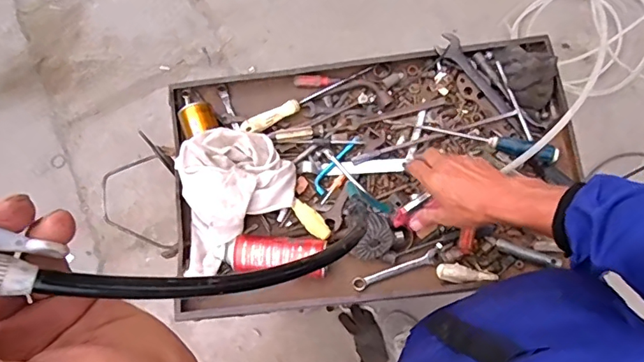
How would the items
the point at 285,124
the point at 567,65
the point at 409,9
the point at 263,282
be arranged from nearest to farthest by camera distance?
1. the point at 263,282
2. the point at 285,124
3. the point at 567,65
4. the point at 409,9

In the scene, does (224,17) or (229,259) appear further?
(224,17)

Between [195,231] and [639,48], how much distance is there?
128.7 cm

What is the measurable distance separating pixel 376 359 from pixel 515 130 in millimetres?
816

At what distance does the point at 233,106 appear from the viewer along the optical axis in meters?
0.850

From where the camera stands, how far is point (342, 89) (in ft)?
2.735

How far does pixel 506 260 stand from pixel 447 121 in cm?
23.8

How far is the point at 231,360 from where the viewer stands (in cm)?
139.0

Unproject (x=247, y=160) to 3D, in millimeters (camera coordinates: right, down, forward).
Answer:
(-119, -32, 780)

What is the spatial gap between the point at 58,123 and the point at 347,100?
3.783 feet

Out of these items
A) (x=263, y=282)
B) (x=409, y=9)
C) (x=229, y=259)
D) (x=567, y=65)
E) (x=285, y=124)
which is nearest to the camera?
(x=263, y=282)

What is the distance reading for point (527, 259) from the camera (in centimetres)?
74.6

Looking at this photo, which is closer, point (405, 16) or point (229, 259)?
point (229, 259)

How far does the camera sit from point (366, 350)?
1354mm

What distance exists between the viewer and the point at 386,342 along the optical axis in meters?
1.358

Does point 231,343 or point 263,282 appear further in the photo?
point 231,343

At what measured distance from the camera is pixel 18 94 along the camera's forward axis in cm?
160.0

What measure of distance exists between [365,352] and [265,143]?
80.3cm

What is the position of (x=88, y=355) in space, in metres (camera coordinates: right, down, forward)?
(-0.097, 0.073, 0.205)

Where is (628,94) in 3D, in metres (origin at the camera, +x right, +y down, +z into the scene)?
(0.855, -0.241, 1.376)

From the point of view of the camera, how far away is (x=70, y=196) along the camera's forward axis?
1.508 m

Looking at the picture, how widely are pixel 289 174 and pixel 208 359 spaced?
2.760ft

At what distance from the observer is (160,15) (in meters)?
1.637
